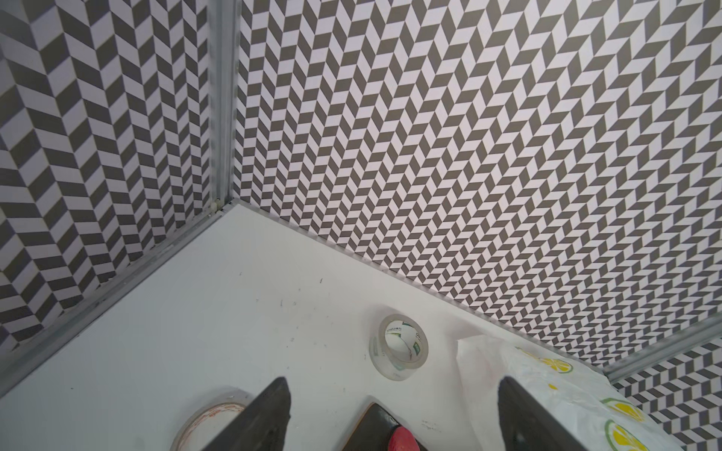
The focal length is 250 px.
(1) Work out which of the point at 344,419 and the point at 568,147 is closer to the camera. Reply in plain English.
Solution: The point at 344,419, by the look of it.
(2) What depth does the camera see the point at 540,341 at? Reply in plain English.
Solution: Its depth is about 753 mm.
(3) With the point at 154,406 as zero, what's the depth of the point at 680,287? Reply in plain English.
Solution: 278 mm behind.
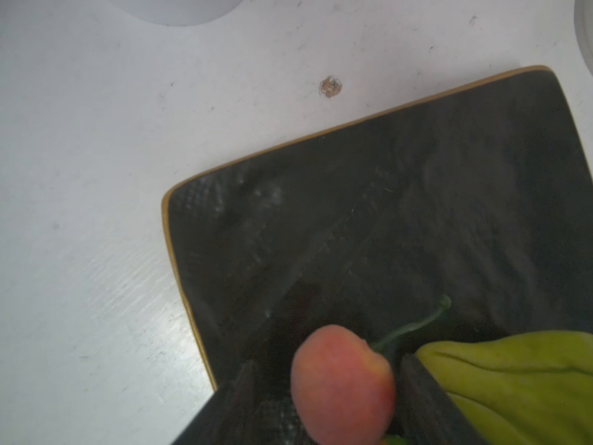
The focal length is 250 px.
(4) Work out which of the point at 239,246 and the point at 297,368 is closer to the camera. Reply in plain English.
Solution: The point at 297,368, by the look of it.
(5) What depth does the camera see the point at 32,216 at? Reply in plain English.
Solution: Its depth is about 126 mm.
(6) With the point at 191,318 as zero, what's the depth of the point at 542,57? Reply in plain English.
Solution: 43 mm behind.
